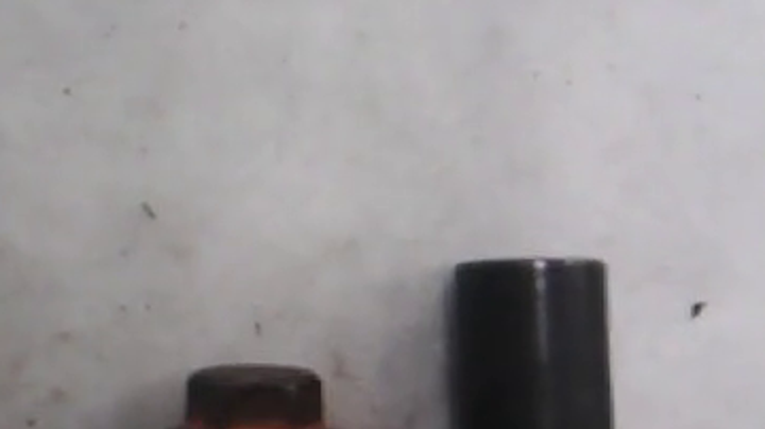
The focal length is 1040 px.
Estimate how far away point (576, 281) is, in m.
0.117
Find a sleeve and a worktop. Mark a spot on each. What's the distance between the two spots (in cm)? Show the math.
Sleeve: at (534, 404), depth ≈ 11.8 cm
Worktop: at (213, 43), depth ≈ 12.7 cm
Gap in the image plane ≈ 5.6 cm
Depth gap = 12.7 - 11.8 = 0.9 cm
Total distance = √(gap in the image plane² + depth gap²) = √(5.6² + 0.9²) = 5.7 cm
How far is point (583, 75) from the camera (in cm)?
13.7
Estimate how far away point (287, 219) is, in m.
0.127
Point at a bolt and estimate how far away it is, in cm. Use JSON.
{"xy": [253, 408], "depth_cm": 11.0}
